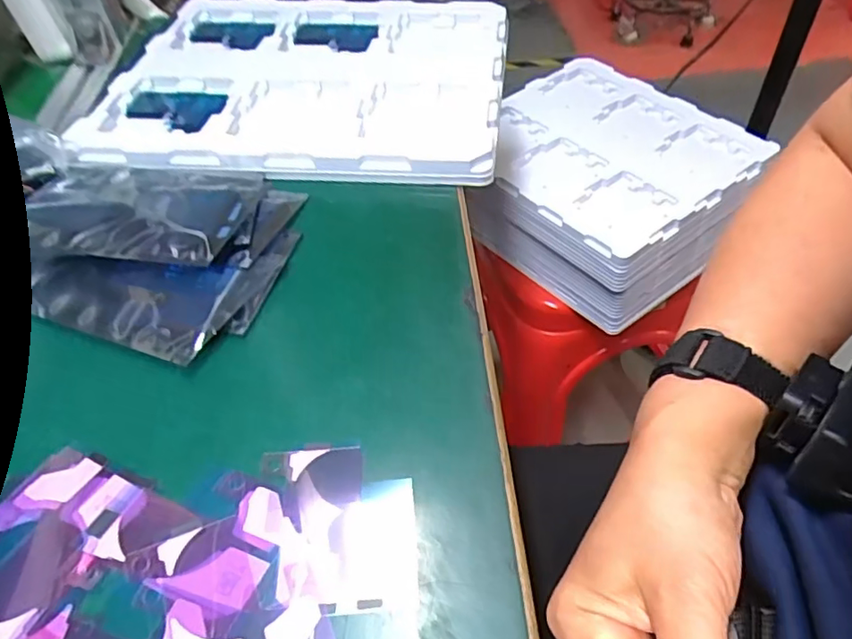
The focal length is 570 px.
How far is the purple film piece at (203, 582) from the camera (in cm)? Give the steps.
Edges: (149, 581), (242, 610)
Physical size ≈ 4.1 cm
Apparent size = √((242 − 149)² + (610 − 581)²) = 97 px
Distance = focal length × physical size / apparent size = 570 × 4.1 / 97 = 24.1 cm
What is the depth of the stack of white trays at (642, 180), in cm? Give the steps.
Edges: (501, 106), (716, 242)
Physical size ≈ 33.1 cm
Apparent size = √((716 − 501)² + (242 − 106)²) = 254 px
Distance = focal length × physical size / apparent size = 570 × 33.1 / 254 = 74.3 cm
